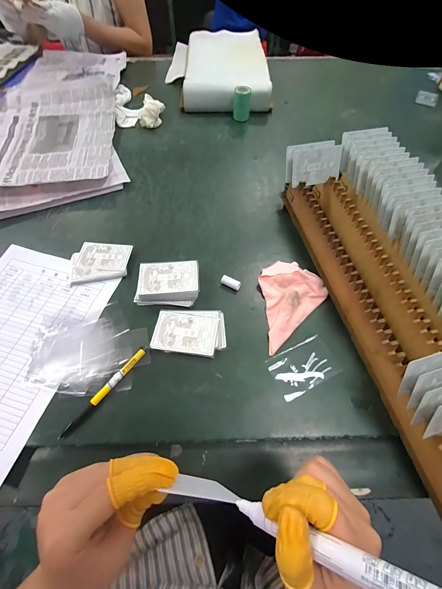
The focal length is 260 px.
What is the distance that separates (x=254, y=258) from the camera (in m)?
0.430

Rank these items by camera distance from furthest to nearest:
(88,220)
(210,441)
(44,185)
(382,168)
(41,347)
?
(44,185) → (88,220) → (382,168) → (41,347) → (210,441)

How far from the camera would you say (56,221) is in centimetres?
47.5

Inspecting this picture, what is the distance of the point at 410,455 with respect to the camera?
29.1 centimetres

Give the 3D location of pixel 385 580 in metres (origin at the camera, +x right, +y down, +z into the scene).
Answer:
(0.080, 0.140, 0.125)

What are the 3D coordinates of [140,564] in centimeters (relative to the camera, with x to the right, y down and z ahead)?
(-10.4, 34.9, 33.0)

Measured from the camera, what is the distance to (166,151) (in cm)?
59.0

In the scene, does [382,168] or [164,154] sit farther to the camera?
[164,154]

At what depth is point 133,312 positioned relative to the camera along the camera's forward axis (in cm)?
38.1

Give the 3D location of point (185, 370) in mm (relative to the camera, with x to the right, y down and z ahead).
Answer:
(-46, 100, 336)

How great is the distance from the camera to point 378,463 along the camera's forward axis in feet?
0.971

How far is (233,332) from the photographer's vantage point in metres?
0.365

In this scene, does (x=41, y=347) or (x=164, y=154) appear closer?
(x=41, y=347)

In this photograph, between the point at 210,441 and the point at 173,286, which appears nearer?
the point at 210,441

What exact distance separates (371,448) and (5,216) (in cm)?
69.4

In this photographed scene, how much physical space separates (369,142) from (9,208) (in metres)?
0.654

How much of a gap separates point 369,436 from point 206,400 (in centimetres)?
19.8

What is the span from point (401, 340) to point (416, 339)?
0.027 m

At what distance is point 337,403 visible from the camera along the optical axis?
1.049ft

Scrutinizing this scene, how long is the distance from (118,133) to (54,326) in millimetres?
503

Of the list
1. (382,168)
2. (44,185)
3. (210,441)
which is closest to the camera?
(210,441)

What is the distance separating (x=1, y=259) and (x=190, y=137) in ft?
1.569

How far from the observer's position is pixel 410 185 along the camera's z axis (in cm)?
37.2
